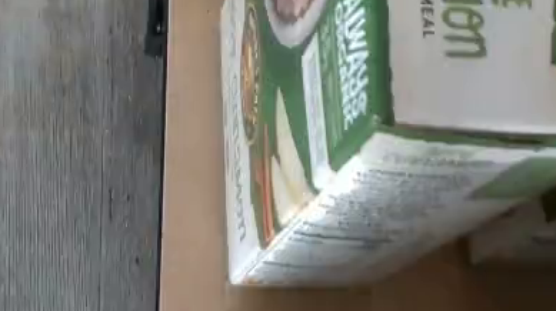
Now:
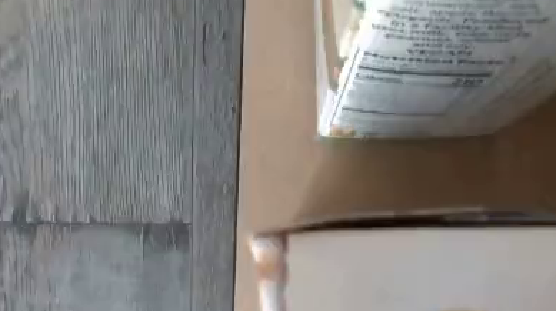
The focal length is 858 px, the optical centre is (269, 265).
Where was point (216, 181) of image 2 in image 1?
out of view
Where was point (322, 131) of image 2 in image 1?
[233, 280]
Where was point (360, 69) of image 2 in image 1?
[295, 233]
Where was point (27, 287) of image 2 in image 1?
out of view
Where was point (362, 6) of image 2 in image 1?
[317, 192]
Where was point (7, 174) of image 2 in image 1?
out of view
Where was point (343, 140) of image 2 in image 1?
[249, 287]
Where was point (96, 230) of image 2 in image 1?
out of view
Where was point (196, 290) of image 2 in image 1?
out of view
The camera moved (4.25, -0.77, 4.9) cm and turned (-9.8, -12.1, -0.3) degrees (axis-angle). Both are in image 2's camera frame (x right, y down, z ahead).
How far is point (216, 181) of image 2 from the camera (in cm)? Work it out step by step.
In image 1: out of view, so can't triangulate
Estimated depth ≈ 39.9 cm
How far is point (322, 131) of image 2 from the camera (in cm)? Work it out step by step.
In image 1: (233, 280)
Lens distortion: small
Corrected for the turn = (233, 280) rotated by (9.8, 12.1, 0.3) degrees = (417, 131)
Parallax in x = 417 - 322 = 95 px
Pixels from centre = 417 - 269 = 148 px
Depth = (focal length × move right - pixels from centre × move ahead) / parallax = (858 × 4.25 - 148 × 4.9) / 95 = (3646.5 - 725.2) / 95 = 2921.3 / 95 = 30.8 cm
